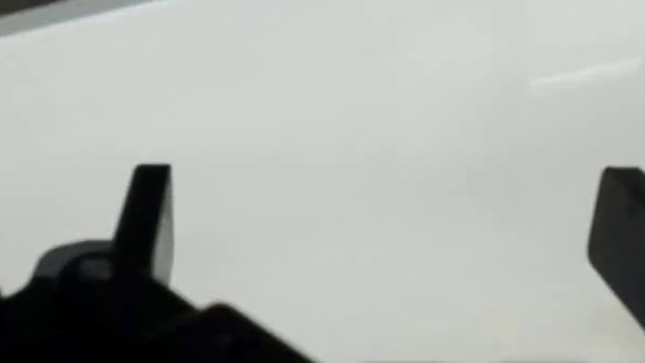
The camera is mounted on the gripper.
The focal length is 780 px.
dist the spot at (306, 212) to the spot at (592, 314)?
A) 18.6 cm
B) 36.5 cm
A) 18.6 cm
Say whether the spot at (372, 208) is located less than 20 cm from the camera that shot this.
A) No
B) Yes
A) No
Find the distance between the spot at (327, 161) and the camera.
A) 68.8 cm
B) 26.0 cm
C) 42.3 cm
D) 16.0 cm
C) 42.3 cm
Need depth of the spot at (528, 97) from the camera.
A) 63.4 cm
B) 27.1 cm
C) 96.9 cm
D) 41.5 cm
D) 41.5 cm
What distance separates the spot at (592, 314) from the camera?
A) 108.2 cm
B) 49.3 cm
B) 49.3 cm
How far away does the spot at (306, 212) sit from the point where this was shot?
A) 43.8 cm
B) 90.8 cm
A) 43.8 cm
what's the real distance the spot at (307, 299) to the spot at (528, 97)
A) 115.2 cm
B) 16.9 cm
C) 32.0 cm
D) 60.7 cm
B) 16.9 cm
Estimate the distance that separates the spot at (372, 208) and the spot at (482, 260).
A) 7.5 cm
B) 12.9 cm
A) 7.5 cm
